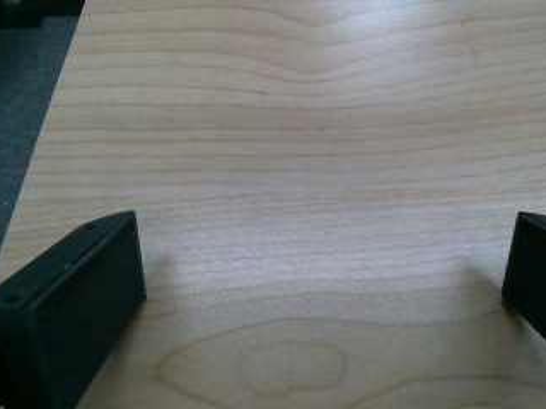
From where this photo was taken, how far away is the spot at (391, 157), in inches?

4.4 in.

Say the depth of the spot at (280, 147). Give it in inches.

4.6 in.

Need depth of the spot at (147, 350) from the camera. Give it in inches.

3.6 in.

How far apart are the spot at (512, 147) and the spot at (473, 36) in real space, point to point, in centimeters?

5.0 cm.

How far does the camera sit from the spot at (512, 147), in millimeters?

112 mm.

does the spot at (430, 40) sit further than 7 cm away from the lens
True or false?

True.

